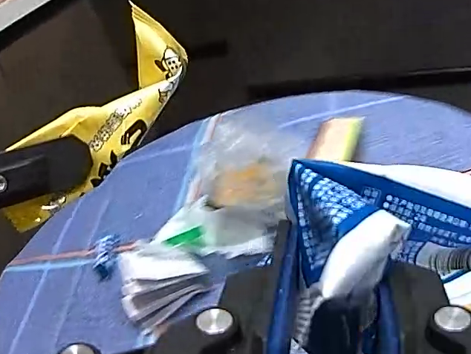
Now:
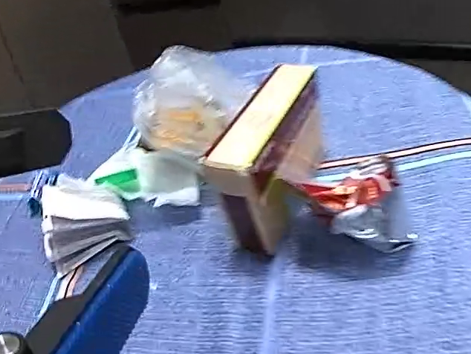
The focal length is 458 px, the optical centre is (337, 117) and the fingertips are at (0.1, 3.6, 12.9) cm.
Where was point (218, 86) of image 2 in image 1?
[275, 145]
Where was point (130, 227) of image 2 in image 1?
[209, 280]
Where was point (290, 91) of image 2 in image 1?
[347, 143]
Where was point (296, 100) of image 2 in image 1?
[356, 151]
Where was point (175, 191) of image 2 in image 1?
[245, 242]
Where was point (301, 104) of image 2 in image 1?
[360, 153]
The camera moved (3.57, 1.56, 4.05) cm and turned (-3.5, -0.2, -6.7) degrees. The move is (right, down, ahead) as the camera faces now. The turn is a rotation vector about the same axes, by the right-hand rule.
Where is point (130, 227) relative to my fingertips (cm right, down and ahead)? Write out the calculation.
Match in image 1: (209, 280)
Lens distortion: too large to triangulate
Depth ≈ 29.9 cm
Right of the camera ≈ -14.9 cm
Down from the camera ≈ 8.0 cm
From the fingertips = (right, down, depth) - fingertips = (-14.9, 8.0, 29.9) - (0.1, 3.6, 12.9) = (-15.0, 4.4, 17.0) cm
Would closing now pinch that exact spot? no
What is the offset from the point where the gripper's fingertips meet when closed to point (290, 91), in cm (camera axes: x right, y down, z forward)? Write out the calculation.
Match in image 1: (347, 143)
Lens distortion: small
Without the rotation = (347, 143) rotated by (3.5, 0.2, 6.7) degrees = (347, 116)
Parallax in x = 347 - 290 = 57 px
Pixels from centre = 347 - 337 = 10 px
Depth = (focal length · move right - pixels from centre · move ahead) / parallax = (458 · 3.57 - 10 · 4.05) / 57 = (1635.06 - 40.5) / 57 = 1594.56 / 57 = 28.0 cm
Right of the camera = (x - centre x) · depth / focal length = (290 - 337) · 28.0 / 458 = -2.9 cm
Down from the camera = (y - centre y) · depth / focal length = (91 - 117) · 28.0 / 458 = -1.6 cm
From the fingertips = (right, down, depth) - fingertips = (-2.9, -1.6, 28.0) - (0.1, 3.6, 12.9) = (-3.0, -5.2, 15.1) cm
Would closing now pinch that exact spot? no
